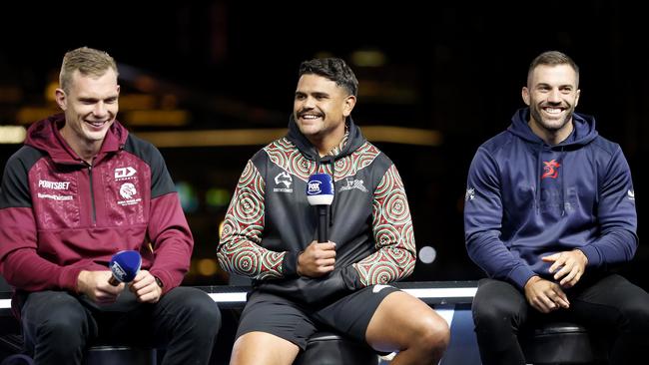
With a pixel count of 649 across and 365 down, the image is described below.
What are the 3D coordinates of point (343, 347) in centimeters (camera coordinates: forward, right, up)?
(883, 8, -64)

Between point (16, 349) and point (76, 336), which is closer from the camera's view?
point (76, 336)

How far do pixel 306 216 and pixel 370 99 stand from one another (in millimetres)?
29929

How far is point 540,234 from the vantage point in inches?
384

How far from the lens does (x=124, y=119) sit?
33906 mm

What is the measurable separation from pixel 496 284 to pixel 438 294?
69 cm

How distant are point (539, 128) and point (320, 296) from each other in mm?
1529

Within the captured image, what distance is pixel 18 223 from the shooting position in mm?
8945

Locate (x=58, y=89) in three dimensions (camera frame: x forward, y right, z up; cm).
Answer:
(930, -108, 38)

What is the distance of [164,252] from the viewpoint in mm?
9156

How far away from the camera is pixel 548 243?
970cm

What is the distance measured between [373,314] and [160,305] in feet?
2.72

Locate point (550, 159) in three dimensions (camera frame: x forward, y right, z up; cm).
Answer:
(994, 98, 10)

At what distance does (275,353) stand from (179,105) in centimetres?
2658

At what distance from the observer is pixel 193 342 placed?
8.67 m

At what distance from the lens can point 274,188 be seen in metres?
9.46

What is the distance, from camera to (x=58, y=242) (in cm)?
902

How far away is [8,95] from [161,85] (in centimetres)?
457

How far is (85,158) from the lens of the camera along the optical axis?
9359 millimetres
